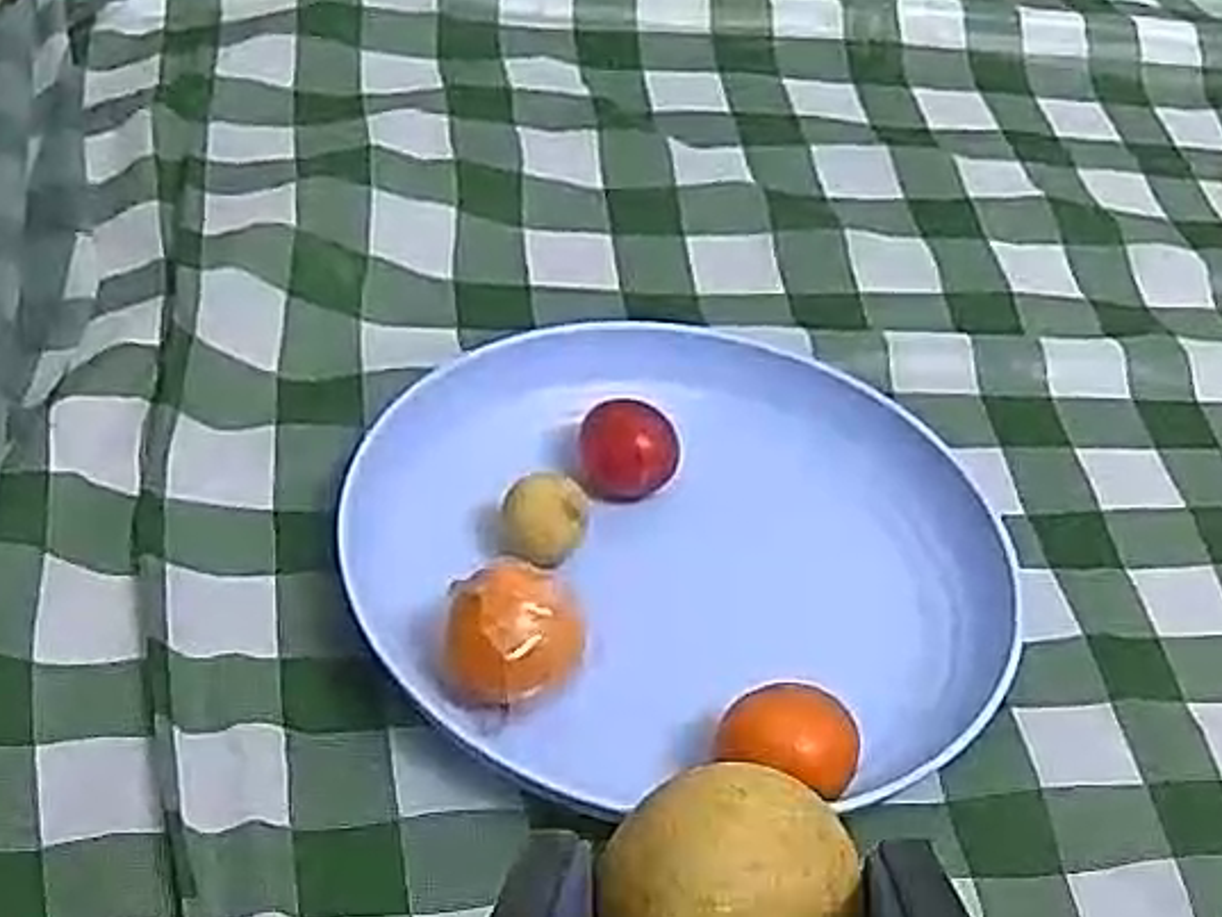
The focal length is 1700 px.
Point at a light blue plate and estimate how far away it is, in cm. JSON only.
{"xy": [815, 542], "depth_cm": 51.7}
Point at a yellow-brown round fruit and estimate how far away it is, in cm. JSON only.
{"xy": [729, 881], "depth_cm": 13.1}
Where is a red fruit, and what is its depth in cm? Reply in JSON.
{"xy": [626, 451], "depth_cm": 50.8}
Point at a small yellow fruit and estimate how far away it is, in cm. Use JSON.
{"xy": [538, 522], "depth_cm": 48.1}
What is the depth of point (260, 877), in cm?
39.0
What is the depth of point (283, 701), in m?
0.43
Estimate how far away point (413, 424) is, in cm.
49.9
